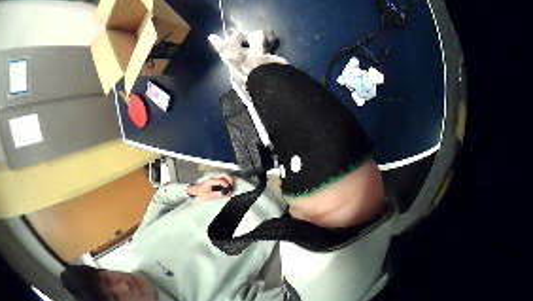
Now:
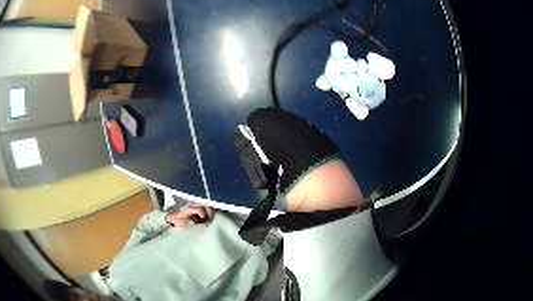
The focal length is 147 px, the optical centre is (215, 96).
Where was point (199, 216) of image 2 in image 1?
[222, 186]
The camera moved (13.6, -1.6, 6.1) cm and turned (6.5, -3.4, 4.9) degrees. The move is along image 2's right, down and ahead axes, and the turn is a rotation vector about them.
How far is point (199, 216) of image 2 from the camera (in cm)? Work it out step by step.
Match in image 1: (222, 186)
Lens distortion: too large to triangulate
Estimated depth ≈ 35.7 cm
